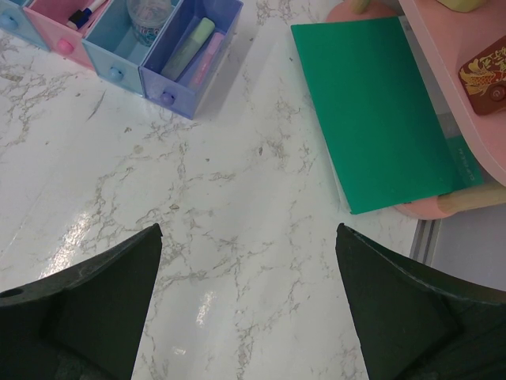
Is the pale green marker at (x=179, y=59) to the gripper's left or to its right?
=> left
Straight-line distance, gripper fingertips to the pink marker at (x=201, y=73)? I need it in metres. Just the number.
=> 0.369
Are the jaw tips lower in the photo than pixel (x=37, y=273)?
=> no
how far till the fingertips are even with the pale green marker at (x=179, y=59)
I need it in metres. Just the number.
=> 0.361
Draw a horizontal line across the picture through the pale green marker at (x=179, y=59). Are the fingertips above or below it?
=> below
